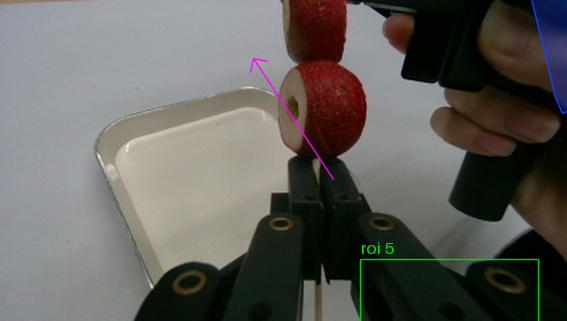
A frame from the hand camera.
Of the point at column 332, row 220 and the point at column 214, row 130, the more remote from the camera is the point at column 214, row 130.
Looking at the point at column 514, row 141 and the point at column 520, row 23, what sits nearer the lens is the point at column 520, row 23.
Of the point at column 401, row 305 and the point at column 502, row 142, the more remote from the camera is the point at column 502, row 142.
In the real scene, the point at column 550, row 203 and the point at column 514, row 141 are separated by 3 centimeters, point to point.
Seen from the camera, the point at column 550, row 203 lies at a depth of 13 centimeters.
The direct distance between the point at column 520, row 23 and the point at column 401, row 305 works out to 11 centimeters.
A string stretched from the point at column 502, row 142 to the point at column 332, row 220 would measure 10 centimeters.
